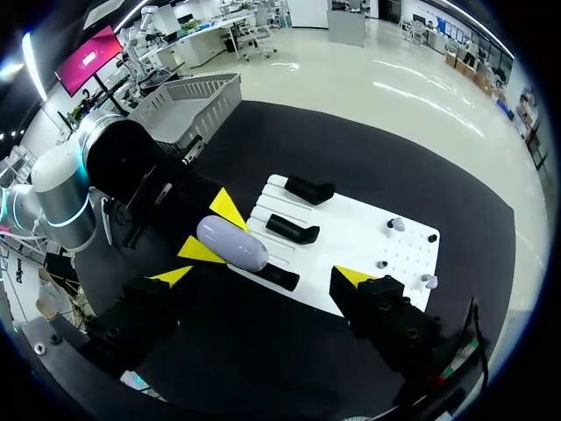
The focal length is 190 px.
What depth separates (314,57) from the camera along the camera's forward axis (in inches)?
79.54

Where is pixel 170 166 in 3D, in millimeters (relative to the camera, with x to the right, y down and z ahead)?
(-94, -37, 155)

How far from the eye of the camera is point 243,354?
18.5 centimetres

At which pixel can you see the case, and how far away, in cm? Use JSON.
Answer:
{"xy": [232, 243], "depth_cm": 10.7}

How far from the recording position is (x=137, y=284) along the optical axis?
5.7 cm

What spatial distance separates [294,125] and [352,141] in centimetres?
11.5

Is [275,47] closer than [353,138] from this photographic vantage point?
No

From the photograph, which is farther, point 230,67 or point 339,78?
point 230,67

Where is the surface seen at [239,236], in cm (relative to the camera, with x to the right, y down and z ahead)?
(-1.8, 1.9, 11.0)

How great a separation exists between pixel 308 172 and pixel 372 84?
2141 millimetres

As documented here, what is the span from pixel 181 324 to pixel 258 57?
10.822 feet

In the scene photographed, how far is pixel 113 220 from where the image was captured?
32.8 cm

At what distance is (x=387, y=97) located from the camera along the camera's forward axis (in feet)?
4.66

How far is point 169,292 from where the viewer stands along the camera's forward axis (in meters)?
0.07

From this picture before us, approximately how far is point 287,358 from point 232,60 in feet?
11.56

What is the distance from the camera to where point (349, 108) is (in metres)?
1.41

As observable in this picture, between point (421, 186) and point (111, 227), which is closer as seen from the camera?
point (421, 186)

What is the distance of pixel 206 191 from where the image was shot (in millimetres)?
146
